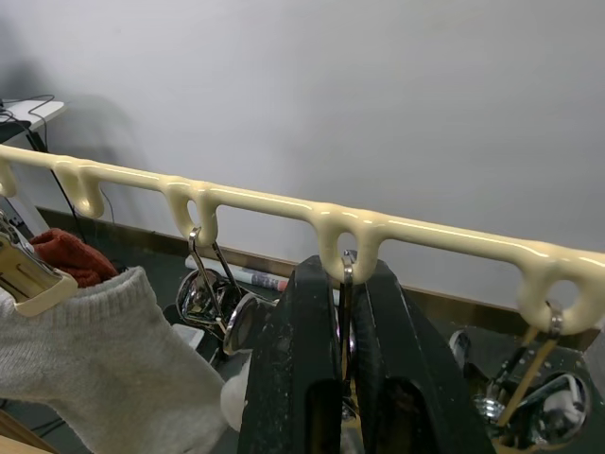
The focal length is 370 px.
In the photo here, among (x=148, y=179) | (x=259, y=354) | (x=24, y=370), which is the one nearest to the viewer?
(x=259, y=354)

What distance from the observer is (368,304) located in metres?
0.074

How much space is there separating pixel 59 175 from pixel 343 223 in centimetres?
8.3

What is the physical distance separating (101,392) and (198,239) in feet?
0.679

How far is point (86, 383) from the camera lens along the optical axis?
23.3cm

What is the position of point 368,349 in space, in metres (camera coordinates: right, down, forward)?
(0.012, 0.023, 0.067)

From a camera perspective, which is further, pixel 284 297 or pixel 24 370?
pixel 24 370

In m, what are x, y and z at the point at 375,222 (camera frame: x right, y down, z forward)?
(0.015, 0.000, 0.076)

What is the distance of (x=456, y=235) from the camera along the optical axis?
73 millimetres

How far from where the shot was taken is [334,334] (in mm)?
67

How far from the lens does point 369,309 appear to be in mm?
72

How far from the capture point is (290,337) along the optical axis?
6.7 cm

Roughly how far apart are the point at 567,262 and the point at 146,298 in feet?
0.758

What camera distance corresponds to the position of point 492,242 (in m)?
0.074

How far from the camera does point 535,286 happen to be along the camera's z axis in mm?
74

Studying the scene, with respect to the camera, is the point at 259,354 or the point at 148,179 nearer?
the point at 259,354

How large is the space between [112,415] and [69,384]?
0.149 ft

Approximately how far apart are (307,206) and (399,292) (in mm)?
27

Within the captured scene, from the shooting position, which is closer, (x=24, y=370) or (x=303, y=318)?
(x=303, y=318)

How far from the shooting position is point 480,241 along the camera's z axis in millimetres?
74

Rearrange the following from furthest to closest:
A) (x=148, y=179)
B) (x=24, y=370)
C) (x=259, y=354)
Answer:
(x=24, y=370), (x=148, y=179), (x=259, y=354)

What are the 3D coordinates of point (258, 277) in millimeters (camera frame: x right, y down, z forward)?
(-137, 161, 1132)

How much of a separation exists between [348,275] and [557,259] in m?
0.041
